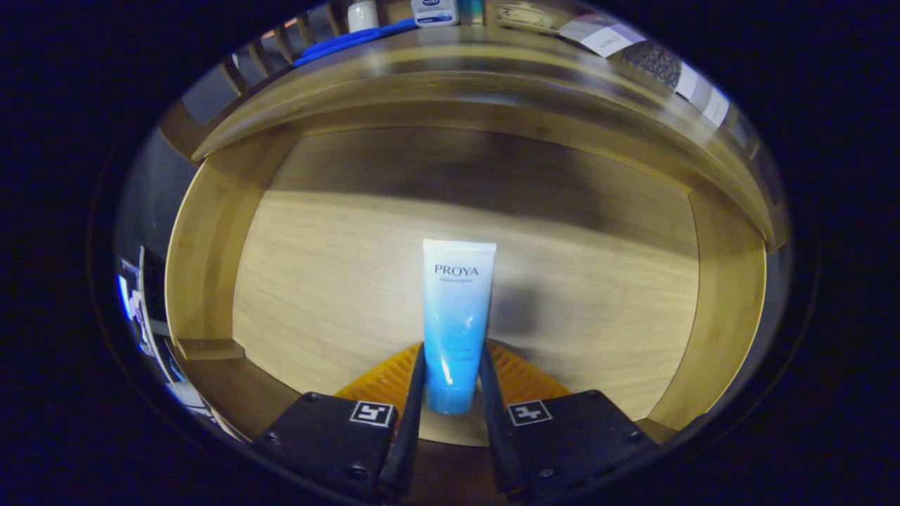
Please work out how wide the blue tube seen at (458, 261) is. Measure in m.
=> about 0.032 m
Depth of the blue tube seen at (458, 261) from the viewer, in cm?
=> about 10.8 cm
